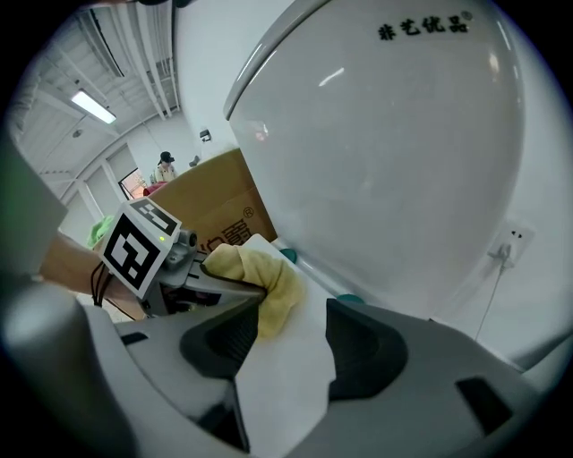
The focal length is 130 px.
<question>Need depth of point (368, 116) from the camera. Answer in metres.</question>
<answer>0.061</answer>
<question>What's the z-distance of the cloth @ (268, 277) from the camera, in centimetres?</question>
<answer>16.6</answer>
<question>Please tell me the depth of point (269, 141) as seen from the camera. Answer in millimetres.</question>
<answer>158</answer>
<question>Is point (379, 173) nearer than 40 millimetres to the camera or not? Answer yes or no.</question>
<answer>No</answer>
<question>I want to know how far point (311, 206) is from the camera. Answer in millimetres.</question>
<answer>168</answer>
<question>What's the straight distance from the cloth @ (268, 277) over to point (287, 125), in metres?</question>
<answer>0.175</answer>
